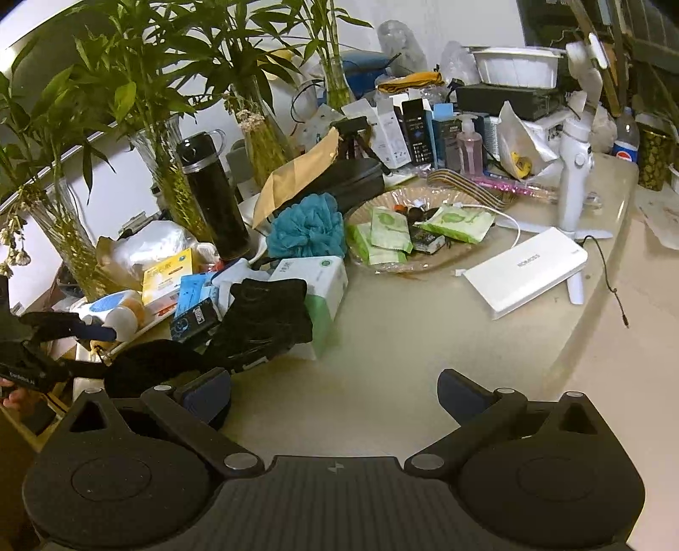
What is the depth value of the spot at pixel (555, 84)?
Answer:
Around 49.9 centimetres.
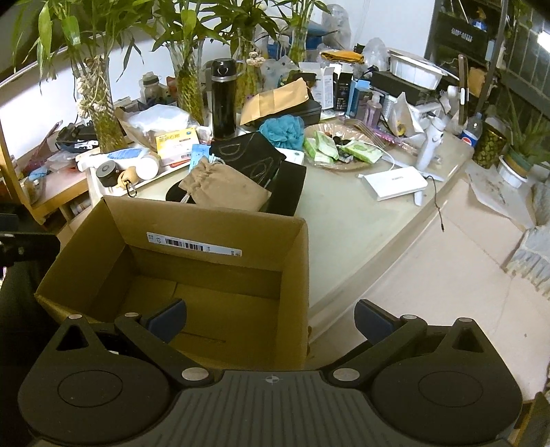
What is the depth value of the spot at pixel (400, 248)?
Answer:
Around 58.6 centimetres.
